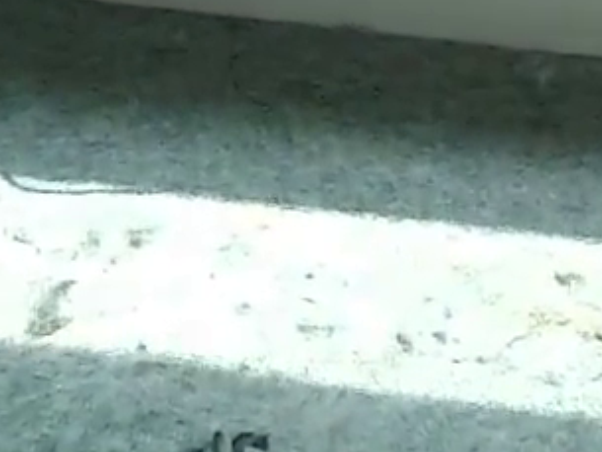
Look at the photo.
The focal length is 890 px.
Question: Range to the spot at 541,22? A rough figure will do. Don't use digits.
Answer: Forty-six centimetres

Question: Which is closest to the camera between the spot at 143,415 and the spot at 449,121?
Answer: The spot at 143,415

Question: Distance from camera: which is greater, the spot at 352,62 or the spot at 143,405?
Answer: The spot at 352,62

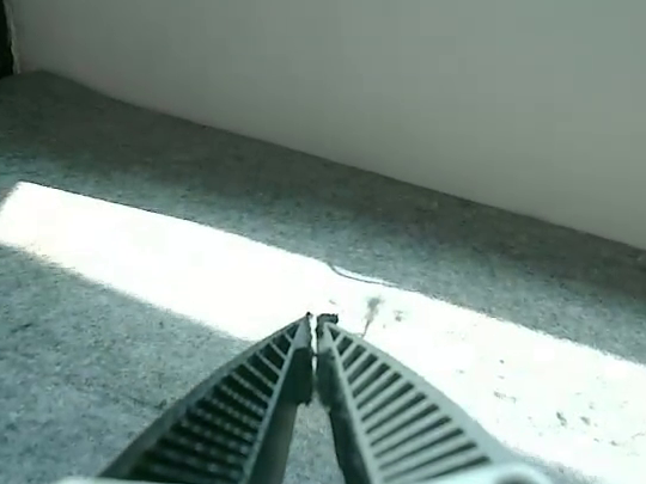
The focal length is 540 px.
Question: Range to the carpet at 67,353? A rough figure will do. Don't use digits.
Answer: Twenty-seven centimetres

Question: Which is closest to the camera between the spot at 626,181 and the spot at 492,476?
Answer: The spot at 492,476

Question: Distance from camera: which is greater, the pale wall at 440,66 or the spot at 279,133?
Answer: The spot at 279,133

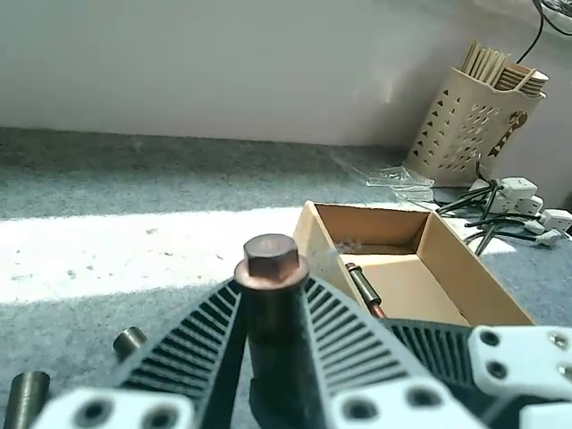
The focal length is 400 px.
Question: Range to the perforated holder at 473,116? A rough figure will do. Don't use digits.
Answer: Sixty-one centimetres

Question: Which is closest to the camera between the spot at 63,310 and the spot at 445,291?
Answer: The spot at 63,310

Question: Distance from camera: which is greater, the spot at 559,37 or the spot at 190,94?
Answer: The spot at 559,37

